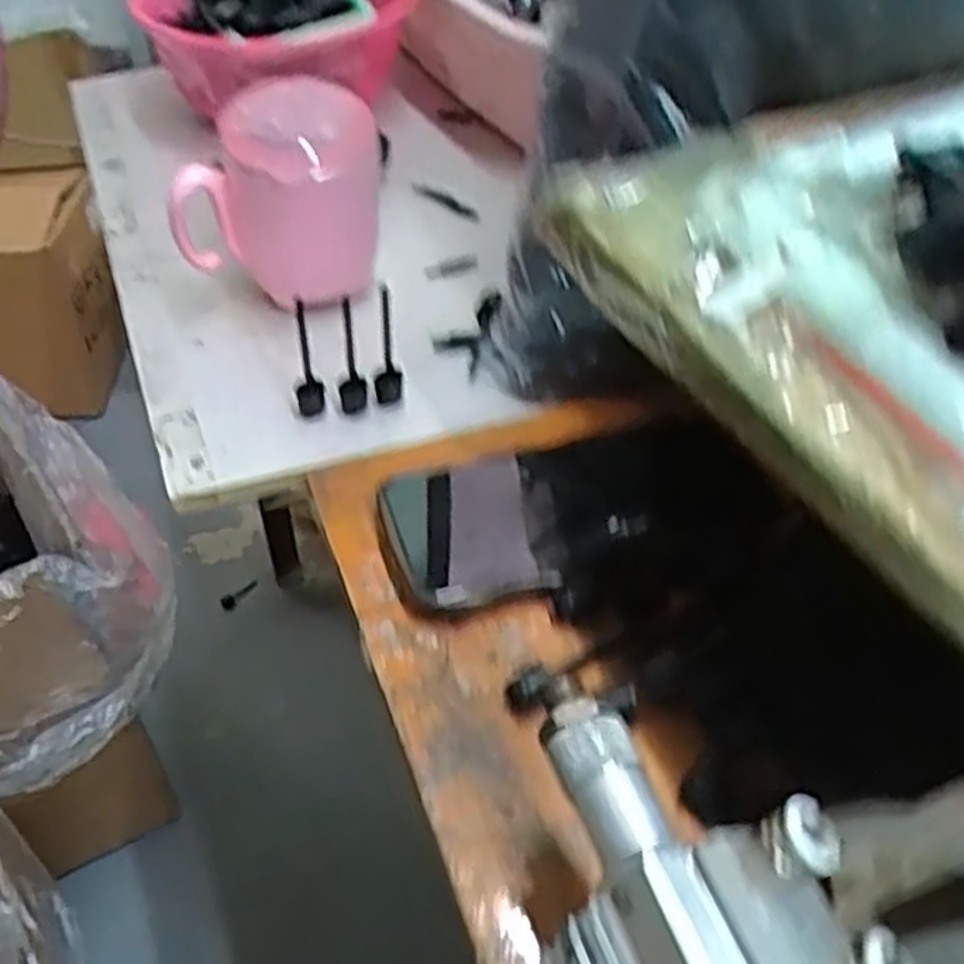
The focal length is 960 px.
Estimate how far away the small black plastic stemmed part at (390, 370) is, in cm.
46.5
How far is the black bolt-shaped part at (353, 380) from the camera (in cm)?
46.1
